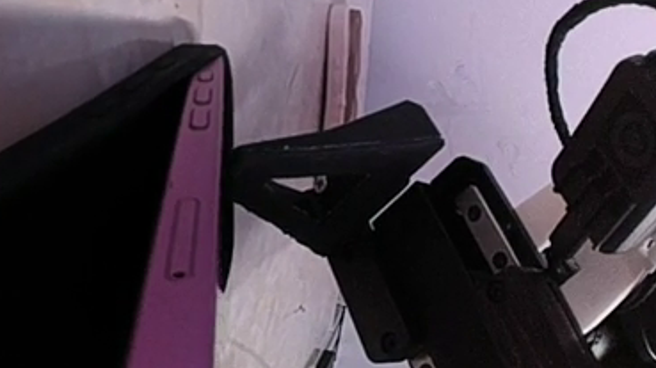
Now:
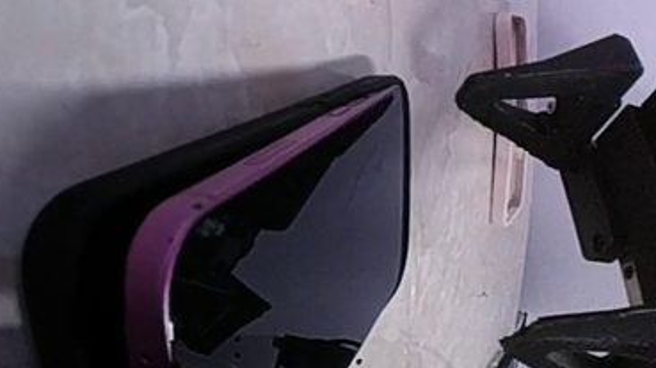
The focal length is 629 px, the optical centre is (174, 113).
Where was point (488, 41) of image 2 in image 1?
[320, 37]
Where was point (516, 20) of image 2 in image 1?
[353, 13]
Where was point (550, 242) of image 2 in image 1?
hidden
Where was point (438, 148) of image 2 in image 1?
hidden
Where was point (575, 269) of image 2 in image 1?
hidden
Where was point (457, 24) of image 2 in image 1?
[287, 21]
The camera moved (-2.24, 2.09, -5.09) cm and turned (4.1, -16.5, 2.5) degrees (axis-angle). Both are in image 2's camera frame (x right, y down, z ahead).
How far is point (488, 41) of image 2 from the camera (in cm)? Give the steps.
Same point in image 1: (320, 37)
Lens distortion: too large to triangulate
Estimated depth ≈ 36.6 cm
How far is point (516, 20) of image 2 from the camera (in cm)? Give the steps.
Same point in image 1: (353, 13)
Lens distortion: too large to triangulate
Estimated depth ≈ 42.2 cm
